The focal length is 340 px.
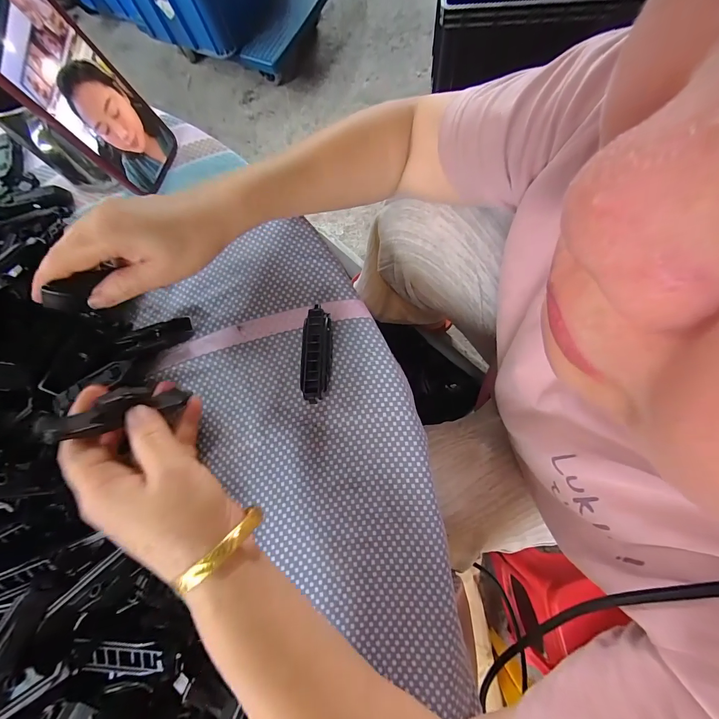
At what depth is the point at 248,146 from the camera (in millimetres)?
1374

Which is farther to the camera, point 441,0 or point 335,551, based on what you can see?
point 441,0

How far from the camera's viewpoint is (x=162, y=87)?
4.738 feet

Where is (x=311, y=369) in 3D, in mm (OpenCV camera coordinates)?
(-38, 8, 263)

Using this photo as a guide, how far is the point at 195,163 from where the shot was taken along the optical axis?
13.68 inches

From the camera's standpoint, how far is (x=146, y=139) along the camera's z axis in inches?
12.79

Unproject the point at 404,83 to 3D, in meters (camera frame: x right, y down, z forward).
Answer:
(0.186, -1.144, 1.392)

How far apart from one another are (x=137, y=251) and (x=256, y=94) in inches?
64.62

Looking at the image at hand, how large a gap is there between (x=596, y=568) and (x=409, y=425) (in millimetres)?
150

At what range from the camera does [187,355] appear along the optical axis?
0.966ft

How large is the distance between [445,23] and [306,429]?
54.71 inches

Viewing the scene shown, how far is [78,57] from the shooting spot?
267mm

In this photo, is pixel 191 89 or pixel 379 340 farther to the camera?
pixel 191 89

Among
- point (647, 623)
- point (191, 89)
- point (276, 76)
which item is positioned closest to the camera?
point (647, 623)

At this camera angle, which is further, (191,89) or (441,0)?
(191,89)

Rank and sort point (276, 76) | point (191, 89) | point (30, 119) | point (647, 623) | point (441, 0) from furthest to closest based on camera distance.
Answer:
point (191, 89), point (276, 76), point (441, 0), point (30, 119), point (647, 623)

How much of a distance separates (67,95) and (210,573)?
0.37 meters

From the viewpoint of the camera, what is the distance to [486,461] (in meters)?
0.34

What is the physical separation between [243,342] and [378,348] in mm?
118

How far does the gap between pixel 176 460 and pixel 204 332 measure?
0.490 ft

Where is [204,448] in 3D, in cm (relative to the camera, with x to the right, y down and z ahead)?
(-12.9, 7.4, 27.8)

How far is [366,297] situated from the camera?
1.914ft

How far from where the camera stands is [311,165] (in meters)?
0.28
